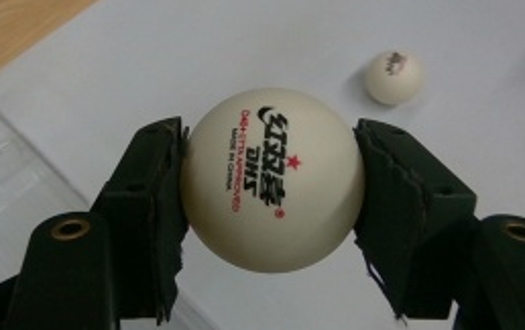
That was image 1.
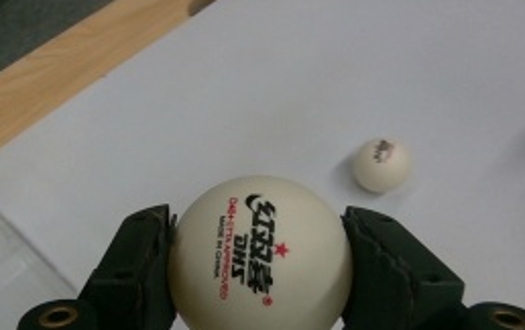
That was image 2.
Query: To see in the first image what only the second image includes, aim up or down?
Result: up
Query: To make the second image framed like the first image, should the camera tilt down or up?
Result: down
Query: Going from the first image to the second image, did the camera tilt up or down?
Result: up
